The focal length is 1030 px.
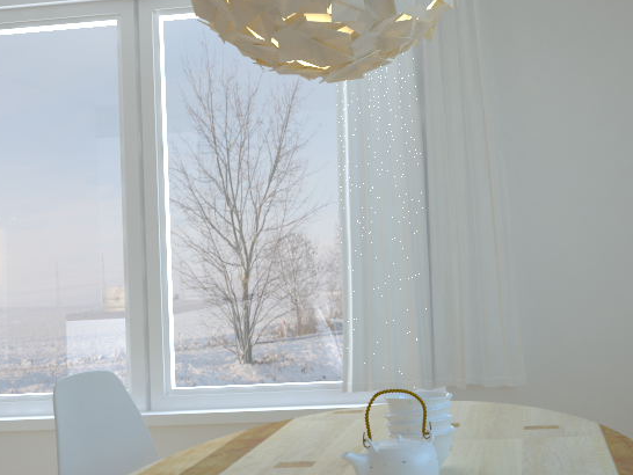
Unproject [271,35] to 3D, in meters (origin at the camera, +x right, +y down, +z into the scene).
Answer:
(-0.09, -0.41, 2.08)

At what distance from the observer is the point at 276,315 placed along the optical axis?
4726mm

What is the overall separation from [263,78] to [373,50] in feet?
8.58

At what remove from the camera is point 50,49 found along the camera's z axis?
4963 mm

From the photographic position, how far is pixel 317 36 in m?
2.10

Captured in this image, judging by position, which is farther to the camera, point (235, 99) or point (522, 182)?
point (235, 99)

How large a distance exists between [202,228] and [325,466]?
2.55m

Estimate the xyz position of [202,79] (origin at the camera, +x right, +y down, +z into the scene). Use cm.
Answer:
(-53, -74, 481)

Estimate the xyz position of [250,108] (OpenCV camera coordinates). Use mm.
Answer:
(-303, -600, 4758)

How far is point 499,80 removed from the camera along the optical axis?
443 centimetres

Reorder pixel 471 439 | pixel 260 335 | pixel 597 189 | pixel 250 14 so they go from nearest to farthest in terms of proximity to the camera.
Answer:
pixel 250 14, pixel 471 439, pixel 597 189, pixel 260 335

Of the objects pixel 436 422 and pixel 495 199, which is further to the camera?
pixel 495 199

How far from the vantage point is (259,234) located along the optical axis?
4.75 meters

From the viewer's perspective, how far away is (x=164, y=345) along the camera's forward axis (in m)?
4.81

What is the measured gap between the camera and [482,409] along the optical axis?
3033mm

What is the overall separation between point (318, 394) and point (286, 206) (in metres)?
0.85

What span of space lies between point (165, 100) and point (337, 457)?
2748 mm

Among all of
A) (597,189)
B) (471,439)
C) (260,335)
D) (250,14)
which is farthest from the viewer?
(260,335)

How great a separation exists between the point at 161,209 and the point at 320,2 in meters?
2.92

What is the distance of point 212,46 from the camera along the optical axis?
4799 millimetres

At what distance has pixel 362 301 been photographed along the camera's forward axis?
14.7ft

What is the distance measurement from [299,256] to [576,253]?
124 centimetres

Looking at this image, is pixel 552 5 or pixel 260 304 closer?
pixel 552 5
